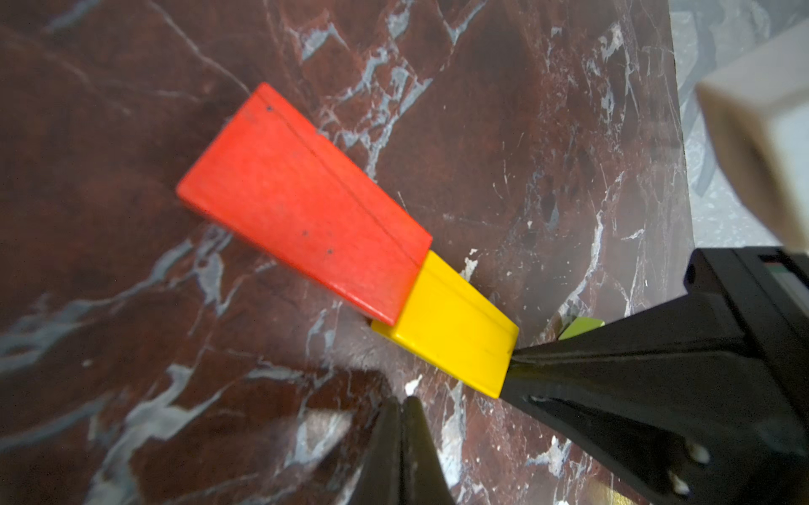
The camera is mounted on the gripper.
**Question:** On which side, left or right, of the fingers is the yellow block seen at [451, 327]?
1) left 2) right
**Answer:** 2

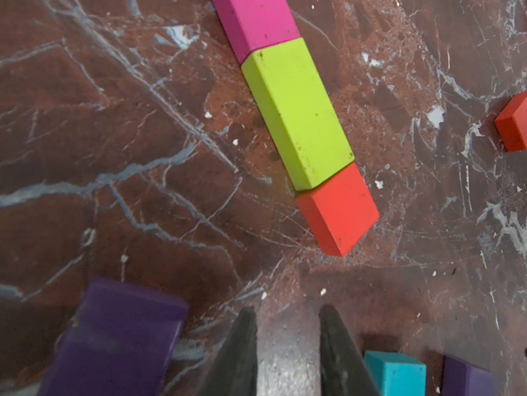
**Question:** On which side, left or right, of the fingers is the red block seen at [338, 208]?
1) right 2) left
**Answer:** 1

